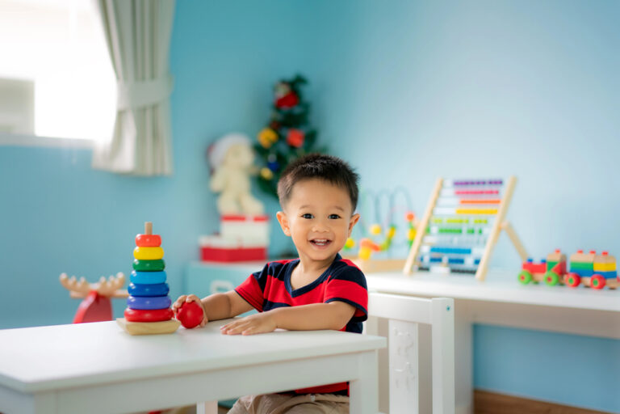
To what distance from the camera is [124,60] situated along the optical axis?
9.18 ft

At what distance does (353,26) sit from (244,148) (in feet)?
2.91

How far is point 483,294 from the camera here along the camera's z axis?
212 centimetres

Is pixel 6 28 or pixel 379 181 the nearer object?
pixel 6 28

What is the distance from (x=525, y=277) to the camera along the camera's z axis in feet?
7.19

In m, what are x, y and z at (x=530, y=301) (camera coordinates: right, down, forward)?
(0.69, 0.29, 2.01)

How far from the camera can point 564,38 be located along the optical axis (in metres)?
2.55

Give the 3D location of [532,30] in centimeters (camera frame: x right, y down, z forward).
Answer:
(91, -72, 265)

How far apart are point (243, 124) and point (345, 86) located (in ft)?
1.90

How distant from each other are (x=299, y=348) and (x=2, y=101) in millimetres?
2077

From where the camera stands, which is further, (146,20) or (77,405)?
(146,20)

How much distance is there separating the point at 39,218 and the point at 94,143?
0.40m

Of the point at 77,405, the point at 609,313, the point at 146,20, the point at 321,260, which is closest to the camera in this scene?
the point at 77,405

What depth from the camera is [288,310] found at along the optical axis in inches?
46.9

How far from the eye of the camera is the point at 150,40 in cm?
290

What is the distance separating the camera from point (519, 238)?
259 centimetres

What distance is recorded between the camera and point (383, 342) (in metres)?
1.11

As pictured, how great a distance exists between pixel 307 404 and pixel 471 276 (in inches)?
51.6

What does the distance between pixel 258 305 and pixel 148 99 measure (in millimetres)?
1649

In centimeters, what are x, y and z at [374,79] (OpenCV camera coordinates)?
(33, -65, 328)

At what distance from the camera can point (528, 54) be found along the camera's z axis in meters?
2.67

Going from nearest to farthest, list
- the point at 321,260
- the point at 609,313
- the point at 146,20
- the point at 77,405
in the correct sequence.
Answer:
the point at 77,405 < the point at 321,260 < the point at 609,313 < the point at 146,20

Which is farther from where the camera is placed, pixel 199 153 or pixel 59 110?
pixel 199 153
